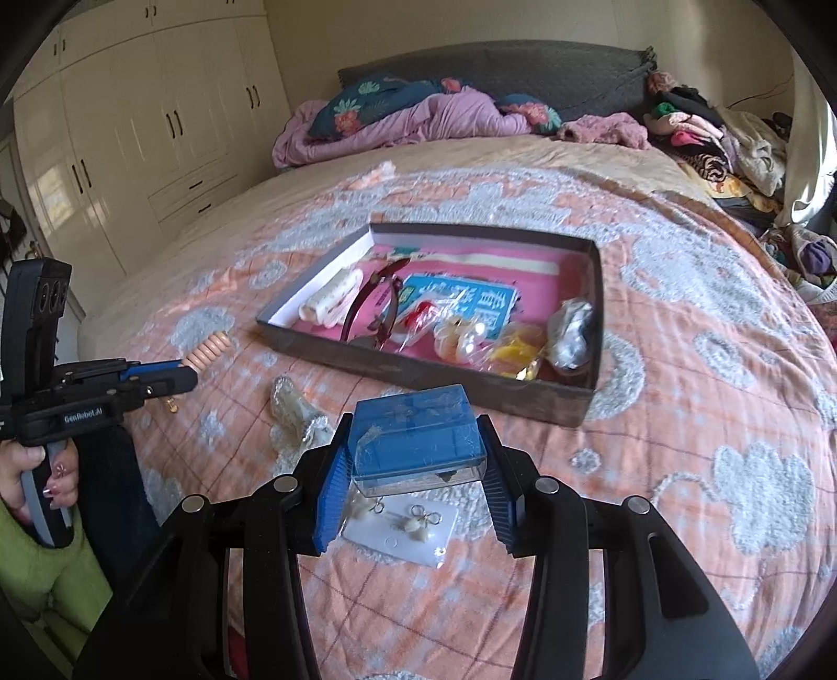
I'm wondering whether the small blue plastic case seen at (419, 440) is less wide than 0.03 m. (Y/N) N.
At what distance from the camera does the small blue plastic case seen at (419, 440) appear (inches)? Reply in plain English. Seen from the camera, the small blue plastic case seen at (419, 440) lies at a depth of 4.0 in.
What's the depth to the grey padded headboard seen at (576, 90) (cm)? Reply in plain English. Relative to the camera, the grey padded headboard seen at (576, 90) sits at a depth of 124.0 cm.
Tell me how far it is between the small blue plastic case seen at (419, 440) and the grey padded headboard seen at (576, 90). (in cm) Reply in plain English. In the real scene, the small blue plastic case seen at (419, 440) and the grey padded headboard seen at (576, 90) are separated by 208.9 cm, point to point.
